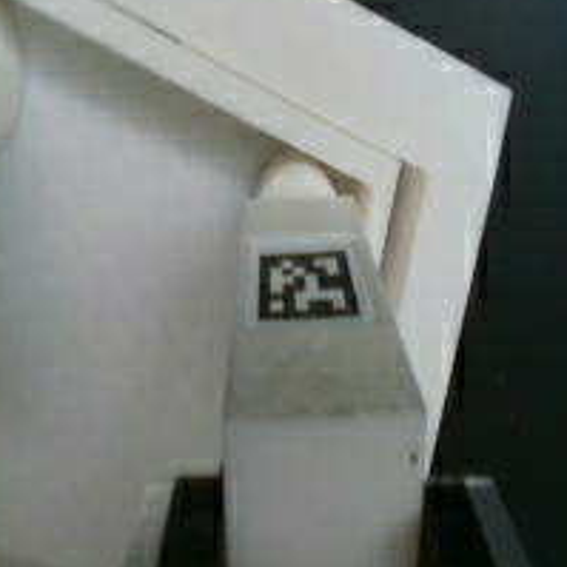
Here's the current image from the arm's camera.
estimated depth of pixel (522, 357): 18 cm
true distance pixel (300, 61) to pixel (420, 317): 6 cm
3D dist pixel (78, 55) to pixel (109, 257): 4 cm
